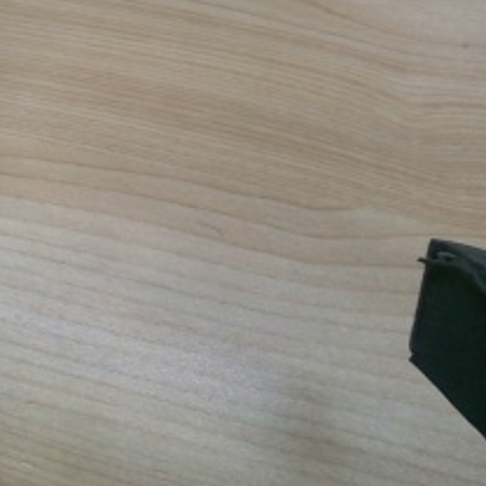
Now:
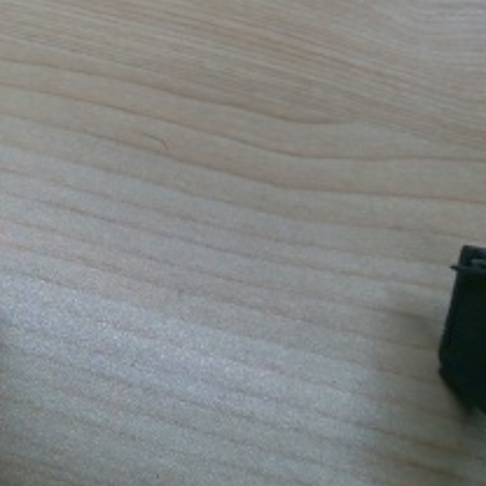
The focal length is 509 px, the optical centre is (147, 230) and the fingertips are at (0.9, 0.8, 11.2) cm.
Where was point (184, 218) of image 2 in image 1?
[238, 289]
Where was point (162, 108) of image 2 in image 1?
[215, 203]
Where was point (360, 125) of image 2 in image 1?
[366, 210]
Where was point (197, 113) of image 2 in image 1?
[242, 206]
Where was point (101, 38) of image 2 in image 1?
[164, 146]
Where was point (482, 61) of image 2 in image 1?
[459, 152]
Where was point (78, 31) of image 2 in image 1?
[146, 141]
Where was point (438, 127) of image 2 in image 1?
[425, 209]
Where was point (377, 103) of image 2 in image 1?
[378, 192]
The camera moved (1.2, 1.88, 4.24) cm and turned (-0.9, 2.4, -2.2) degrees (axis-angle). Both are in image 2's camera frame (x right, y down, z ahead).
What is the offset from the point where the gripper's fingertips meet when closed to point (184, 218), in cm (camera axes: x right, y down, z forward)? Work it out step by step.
In image 1: (238, 289)
Lens distortion: small
Corrected for the turn = (238, 289) rotated by (0.9, -2.4, 2.2) degrees = (214, 284)
Shift in y = 284 - 218 = 66 px
Pixels from centre = 284 - 230 = 54 px
Depth = (focal length × move down - pixels from centre × move ahead) / shift = (509 × 1.88 - 54 × 4.24) / 66 = (956.92 - 228.96) / 66 = 727.96 / 66 = 11.0 cm
Right of the camera = (x - centre x) × depth / focal length = (184 - 147) × 11.0 / 509 = 0.8 cm
Down from the camera = (y - centre y) × depth / focal length = (218 - 230) × 11.0 / 509 = -0.3 cm
Offset = (right, down, depth) - fingertips = (0.8, -0.3, 11.0) - (0.9, 0.8, 11.2) = (-0.1, -1.1, -0.2) cm
Between the fingers? maybe
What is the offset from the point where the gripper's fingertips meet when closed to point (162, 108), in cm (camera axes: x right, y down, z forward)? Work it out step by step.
In image 1: (215, 203)
Lens distortion: small
Corrected for the turn = (215, 203) rotated by (0.9, -2.4, 2.2) degrees = (195, 197)
Shift in y = 197 - 108 = 89 px
Pixels from centre = 197 - 230 = -33 px
Depth = (focal length × move down - pixels from centre × move ahead) / shift = (509 × 1.88 - (-33) × 4.24) / 89 = (956.92 - (-139.92)) / 89 = 1096.84 / 89 = 12.3 cm
Right of the camera = (x - centre x) × depth / focal length = (162 - 147) × 12.3 / 509 = 0.4 cm
Down from the camera = (y - centre y) × depth / focal length = (108 - 230) × 12.3 / 509 = -2.9 cm
Offset = (right, down, depth) - fingertips = (0.4, -2.9, 12.3) - (0.9, 0.8, 11.2) = (-0.5, -3.7, 1.1) cm
Between the fingers? no
